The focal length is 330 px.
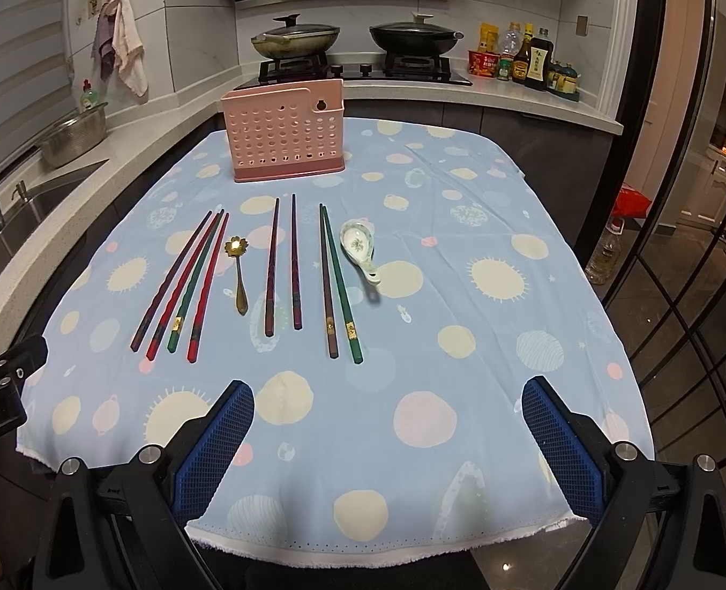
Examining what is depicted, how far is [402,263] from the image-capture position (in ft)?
1.146

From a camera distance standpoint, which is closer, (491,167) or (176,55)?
(491,167)

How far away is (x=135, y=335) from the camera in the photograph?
0.277m

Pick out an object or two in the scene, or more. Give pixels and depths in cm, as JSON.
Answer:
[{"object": "gold spoon", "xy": [238, 274], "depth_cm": 34.1}, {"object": "blue dotted cloth", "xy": [441, 306], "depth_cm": 30.6}, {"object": "white ceramic spoon", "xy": [361, 249], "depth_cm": 36.3}, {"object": "pink perforated utensil holder", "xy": [284, 137], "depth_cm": 45.4}]

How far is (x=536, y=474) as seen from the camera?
188 mm

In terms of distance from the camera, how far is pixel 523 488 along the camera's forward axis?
182 millimetres

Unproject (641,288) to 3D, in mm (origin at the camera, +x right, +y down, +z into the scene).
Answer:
(1487, -30, 1326)

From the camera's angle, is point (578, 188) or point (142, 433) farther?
point (578, 188)

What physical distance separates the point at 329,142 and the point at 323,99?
0.081 meters

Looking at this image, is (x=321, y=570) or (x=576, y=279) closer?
(x=321, y=570)

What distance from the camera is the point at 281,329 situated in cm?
29.0

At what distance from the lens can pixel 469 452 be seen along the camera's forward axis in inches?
8.16

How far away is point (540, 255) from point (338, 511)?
34.9 cm

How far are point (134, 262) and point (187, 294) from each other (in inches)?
5.24

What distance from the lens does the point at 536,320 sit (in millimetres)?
291

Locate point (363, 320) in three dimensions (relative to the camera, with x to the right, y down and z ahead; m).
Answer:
(0.000, 0.022, 0.297)

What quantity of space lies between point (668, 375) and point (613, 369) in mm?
1329

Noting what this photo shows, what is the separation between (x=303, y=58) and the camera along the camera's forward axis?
94.0 cm
